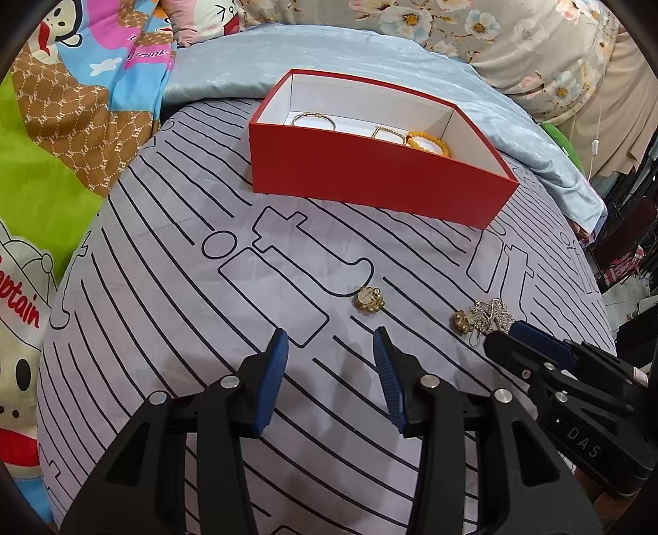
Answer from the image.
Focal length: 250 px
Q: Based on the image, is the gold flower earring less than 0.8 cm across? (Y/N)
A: N
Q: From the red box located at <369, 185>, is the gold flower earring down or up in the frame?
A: down
